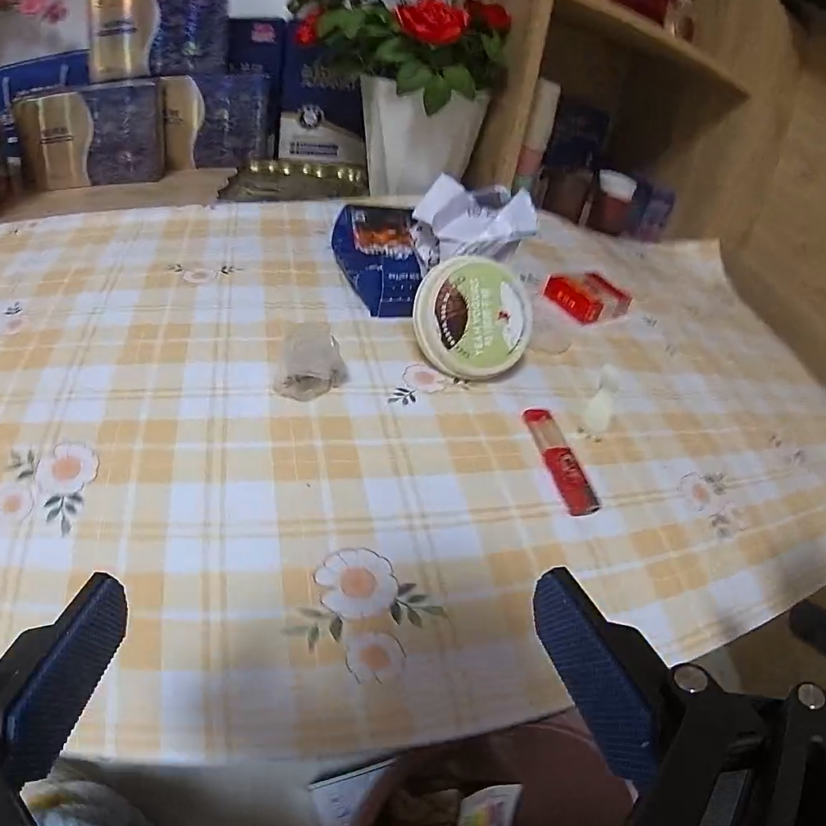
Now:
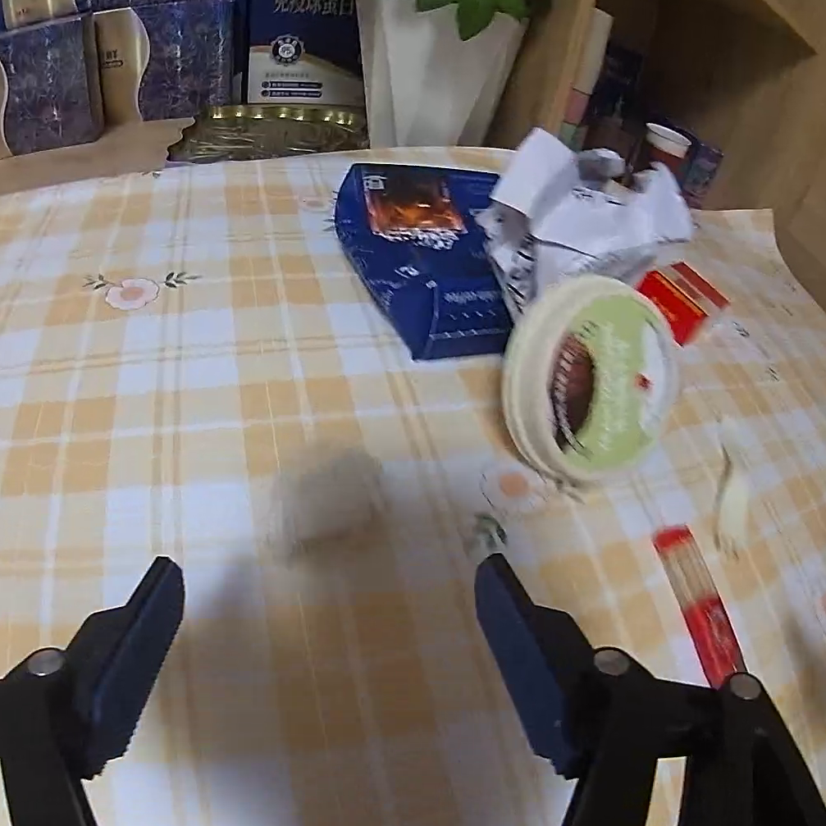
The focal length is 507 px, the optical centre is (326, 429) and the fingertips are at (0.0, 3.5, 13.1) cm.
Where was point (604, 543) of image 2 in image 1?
[482, 411]
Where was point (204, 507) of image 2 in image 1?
[241, 372]
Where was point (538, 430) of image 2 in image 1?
[432, 338]
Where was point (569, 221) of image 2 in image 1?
[461, 227]
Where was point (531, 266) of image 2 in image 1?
[439, 255]
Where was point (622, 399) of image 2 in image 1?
[488, 323]
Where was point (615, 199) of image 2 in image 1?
[493, 213]
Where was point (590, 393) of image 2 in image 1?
[465, 318]
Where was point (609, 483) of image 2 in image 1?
[493, 384]
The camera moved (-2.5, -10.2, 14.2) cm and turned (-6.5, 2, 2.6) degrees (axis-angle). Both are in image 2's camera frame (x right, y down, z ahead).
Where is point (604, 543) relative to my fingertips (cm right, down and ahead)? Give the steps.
Same point in image 1: (482, 411)
Lens distortion: too large to triangulate
Depth ~ 18.8 cm
Right of the camera ~ 11.8 cm
Down from the camera ~ 4.8 cm
From the fingertips = (right, down, depth) - fingertips = (11.8, 4.8, 18.8) - (0.0, 3.5, 13.1) = (11.8, 1.3, 5.7) cm
Between the fingers? no
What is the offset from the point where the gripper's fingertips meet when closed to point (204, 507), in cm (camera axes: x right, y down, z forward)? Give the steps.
Same point in image 1: (241, 372)
Lens distortion: small
Without the rotation = (241, 372) rotated by (6.5, -2, -2.6) degrees = (217, 317)
Disparity in y = 317 - 507 = -190 px
Pixels from centre = 317 - 429 = -112 px
Depth = (focal length * move down - pixels from centre * move ahead) / disparity = (507 * (-10.2) - (-112) * 14.2) / (-190) = (-5171.4 - (-1590.4)) / (-190) = -3581 / (-190) = 18.8 cm
Right of the camera ~ -4.7 cm
Down from the camera ~ 3.0 cm
From the fingertips = (right, down, depth) - fingertips = (-4.7, 3.0, 18.8) - (0.0, 3.5, 13.1) = (-4.7, -0.5, 5.7) cm
Between the fingers? no
